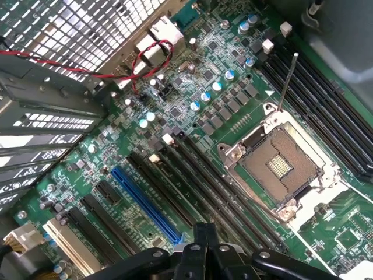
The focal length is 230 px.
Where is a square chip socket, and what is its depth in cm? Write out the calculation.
Location: (280, 163)
Opposite edges: (250, 130), (316, 207)
Size in pixels = √((316 − 250)² + (207 − 130)²) = 101 px
True size ≈ 8.8 cm
Distance from the camera = focal length × true size / size in pixels = 230 × 8.8 / 101 = 20.0 cm
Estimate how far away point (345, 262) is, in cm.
21.0
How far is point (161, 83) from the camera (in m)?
0.213
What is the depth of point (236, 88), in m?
0.211
